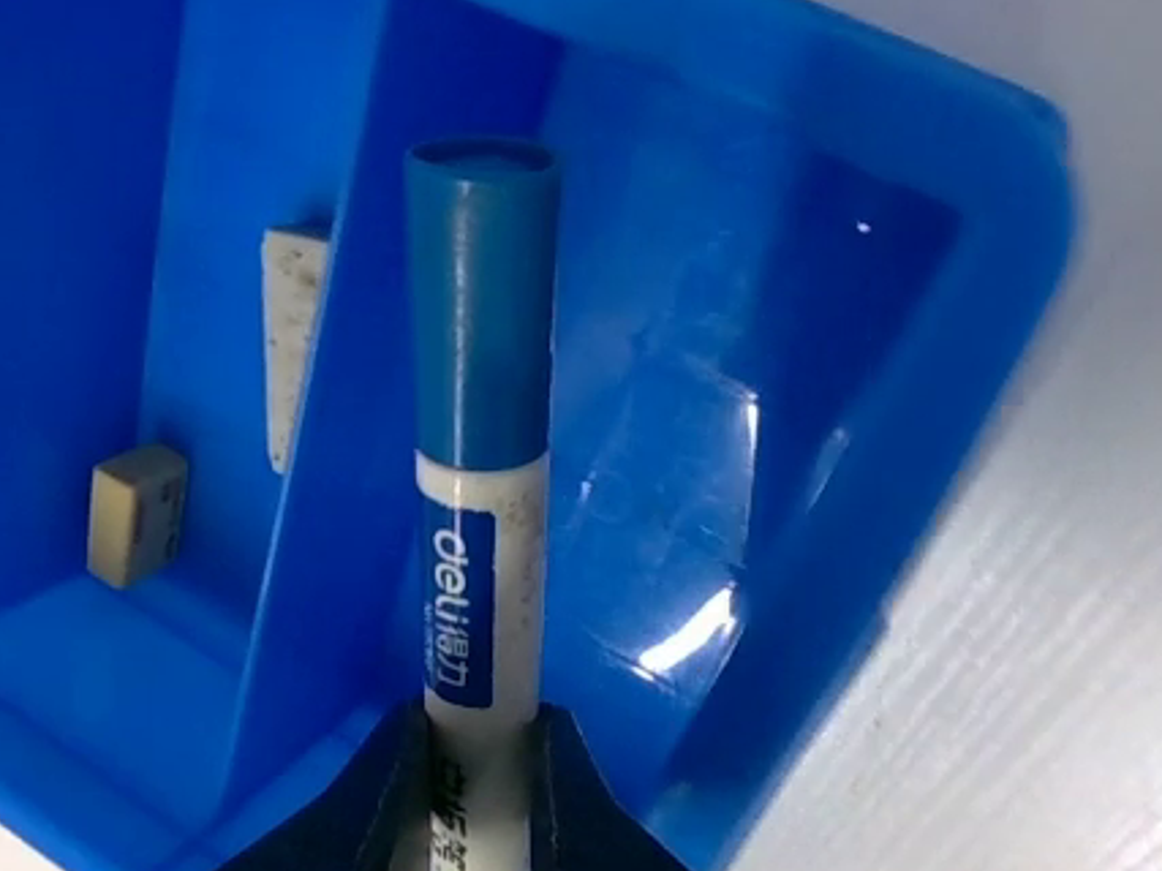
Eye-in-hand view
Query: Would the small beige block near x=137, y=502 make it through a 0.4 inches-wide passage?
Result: no
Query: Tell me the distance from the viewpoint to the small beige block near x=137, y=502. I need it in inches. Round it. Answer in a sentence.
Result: The small beige block near x=137, y=502 is at a depth of 10 inches.
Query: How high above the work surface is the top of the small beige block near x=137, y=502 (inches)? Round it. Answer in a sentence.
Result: Measured up from the work surface, the highest point of the small beige block near x=137, y=502 is at 1 inch.
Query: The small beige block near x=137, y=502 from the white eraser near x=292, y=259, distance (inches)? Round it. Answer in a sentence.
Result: The small beige block near x=137, y=502 and the white eraser near x=292, y=259 sit about 3 inches from each other.
